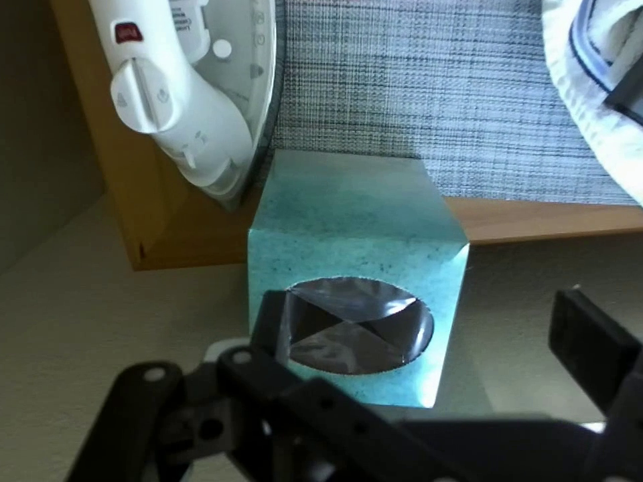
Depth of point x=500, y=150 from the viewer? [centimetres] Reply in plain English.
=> Its depth is about 35.1 centimeters.
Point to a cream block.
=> I don't see the cream block anywhere in the frame.
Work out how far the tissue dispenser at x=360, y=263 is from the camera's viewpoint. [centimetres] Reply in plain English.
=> Its depth is about 24.5 centimeters.
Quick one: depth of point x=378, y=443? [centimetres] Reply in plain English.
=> That's 7.9 centimeters.
